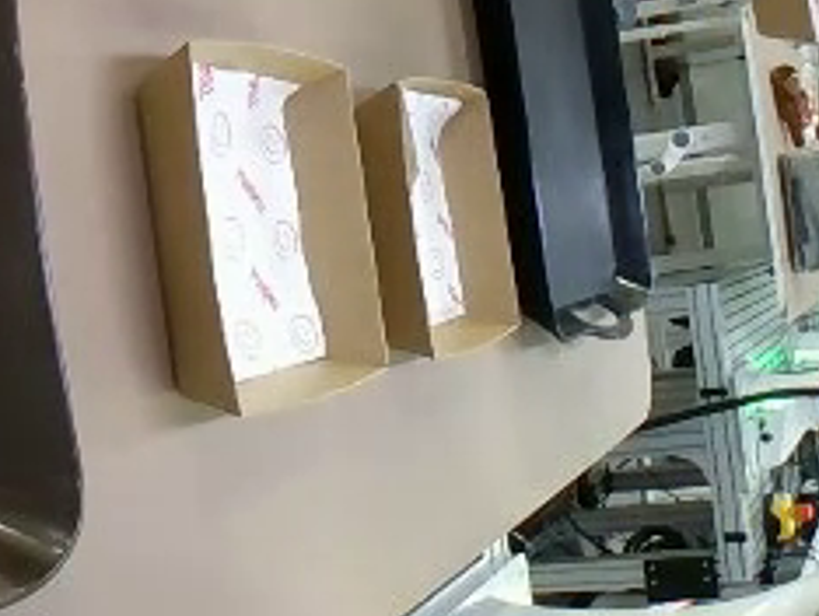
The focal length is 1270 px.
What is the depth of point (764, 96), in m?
2.505
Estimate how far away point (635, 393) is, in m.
1.091
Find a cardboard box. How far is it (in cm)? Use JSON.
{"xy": [467, 148], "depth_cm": 77.8}
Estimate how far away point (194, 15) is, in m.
0.505
